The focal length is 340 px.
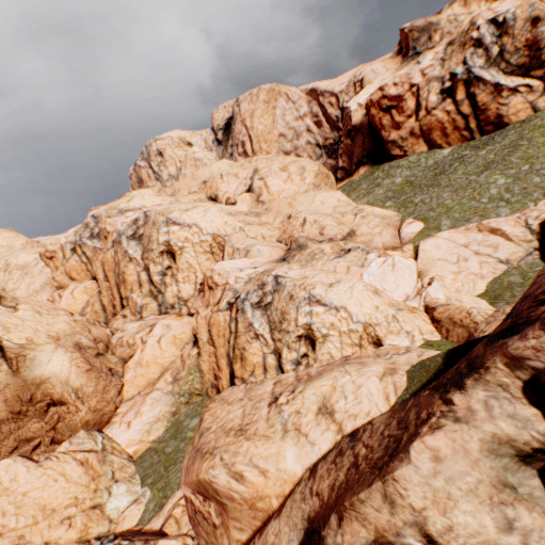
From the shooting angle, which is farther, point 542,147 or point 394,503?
point 542,147

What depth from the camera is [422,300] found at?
2407 centimetres

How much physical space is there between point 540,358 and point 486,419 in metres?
0.73

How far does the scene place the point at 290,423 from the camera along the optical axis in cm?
569

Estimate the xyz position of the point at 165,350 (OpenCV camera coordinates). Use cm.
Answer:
(-927, 693, 3050)

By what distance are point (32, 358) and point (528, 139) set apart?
50.9 metres

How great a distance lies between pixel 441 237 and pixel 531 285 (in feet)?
87.2

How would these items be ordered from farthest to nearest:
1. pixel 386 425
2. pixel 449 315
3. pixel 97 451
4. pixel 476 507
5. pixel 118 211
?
pixel 118 211 → pixel 97 451 → pixel 449 315 → pixel 386 425 → pixel 476 507

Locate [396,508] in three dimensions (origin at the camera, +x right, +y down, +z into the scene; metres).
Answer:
(1.08, 2.06, 2.77)

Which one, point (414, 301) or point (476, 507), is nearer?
point (476, 507)

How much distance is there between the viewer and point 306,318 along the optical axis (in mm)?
21733

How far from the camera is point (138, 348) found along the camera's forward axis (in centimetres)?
3218

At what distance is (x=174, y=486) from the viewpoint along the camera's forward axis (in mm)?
19500

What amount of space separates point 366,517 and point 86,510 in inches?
881

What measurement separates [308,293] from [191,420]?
1309 centimetres

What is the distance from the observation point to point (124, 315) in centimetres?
4357

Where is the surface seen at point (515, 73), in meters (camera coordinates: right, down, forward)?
(30.93, -25.20, 42.68)

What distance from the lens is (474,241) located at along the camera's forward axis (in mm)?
27109

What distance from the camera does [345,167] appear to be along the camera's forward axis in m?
68.2

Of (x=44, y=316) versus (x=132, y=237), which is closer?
(x=44, y=316)

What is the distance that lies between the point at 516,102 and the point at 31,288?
76.2 meters

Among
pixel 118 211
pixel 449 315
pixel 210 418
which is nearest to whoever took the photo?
pixel 210 418

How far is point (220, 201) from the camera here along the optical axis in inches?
2321
